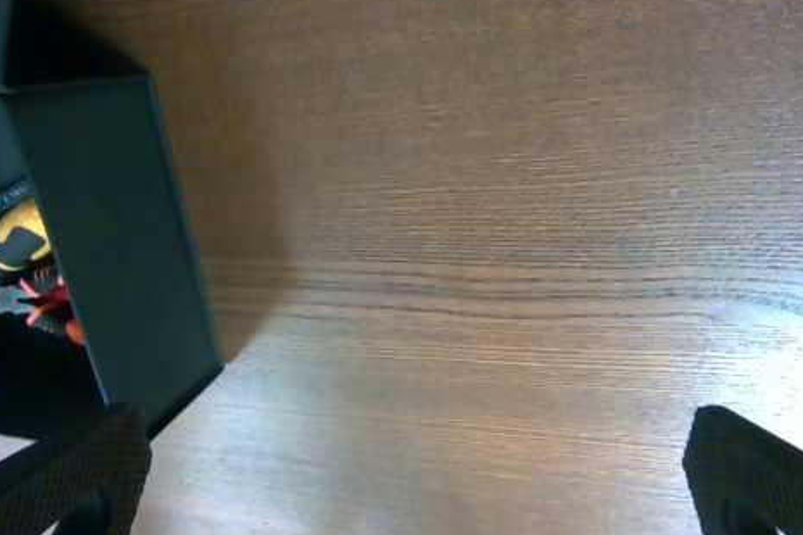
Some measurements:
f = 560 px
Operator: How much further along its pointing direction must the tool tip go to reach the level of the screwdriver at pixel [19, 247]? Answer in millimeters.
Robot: 217
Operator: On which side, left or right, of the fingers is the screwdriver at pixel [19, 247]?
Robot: left
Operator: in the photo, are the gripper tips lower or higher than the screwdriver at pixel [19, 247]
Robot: lower
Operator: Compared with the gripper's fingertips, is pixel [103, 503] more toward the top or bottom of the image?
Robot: bottom
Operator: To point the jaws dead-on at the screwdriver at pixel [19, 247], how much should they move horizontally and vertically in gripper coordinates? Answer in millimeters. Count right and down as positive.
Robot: [-233, 74]
